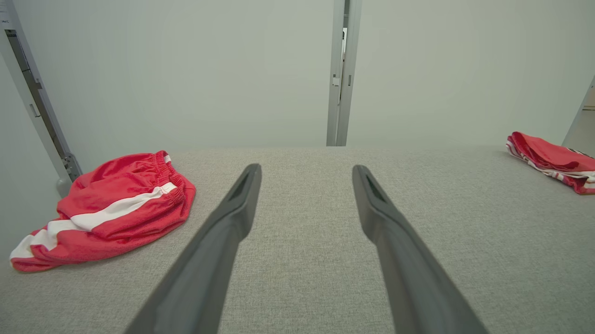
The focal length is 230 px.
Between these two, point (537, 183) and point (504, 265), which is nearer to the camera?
point (504, 265)

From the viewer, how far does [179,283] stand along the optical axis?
5.4 cm

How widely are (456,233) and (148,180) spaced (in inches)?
17.40

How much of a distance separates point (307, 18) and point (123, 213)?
2.273ft

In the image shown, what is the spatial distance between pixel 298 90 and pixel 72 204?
65.2 cm

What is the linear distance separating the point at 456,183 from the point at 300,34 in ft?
1.973

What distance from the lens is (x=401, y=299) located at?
6.1 centimetres

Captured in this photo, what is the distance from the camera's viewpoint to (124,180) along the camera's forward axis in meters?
0.338

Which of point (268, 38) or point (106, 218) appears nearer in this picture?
point (106, 218)

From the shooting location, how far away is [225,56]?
2.379ft

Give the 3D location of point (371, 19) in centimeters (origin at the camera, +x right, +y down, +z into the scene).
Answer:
(23.0, -43.5, 69.1)

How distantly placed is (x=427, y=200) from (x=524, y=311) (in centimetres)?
16.2

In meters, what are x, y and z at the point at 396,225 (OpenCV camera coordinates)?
(0.033, 0.022, 0.075)

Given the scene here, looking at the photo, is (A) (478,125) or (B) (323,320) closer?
(B) (323,320)

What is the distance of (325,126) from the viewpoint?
0.845m

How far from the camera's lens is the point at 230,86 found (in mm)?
768

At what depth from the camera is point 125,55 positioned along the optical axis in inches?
27.98

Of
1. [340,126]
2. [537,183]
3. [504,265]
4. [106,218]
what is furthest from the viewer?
[340,126]

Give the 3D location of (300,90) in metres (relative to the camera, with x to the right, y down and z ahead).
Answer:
(0.013, -0.238, 0.782)

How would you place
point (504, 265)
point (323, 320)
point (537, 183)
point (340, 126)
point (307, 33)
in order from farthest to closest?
point (340, 126) > point (307, 33) > point (537, 183) > point (504, 265) > point (323, 320)

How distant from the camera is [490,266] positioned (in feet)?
0.801

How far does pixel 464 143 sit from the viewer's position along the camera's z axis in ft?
2.943

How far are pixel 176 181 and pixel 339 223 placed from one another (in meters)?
0.259
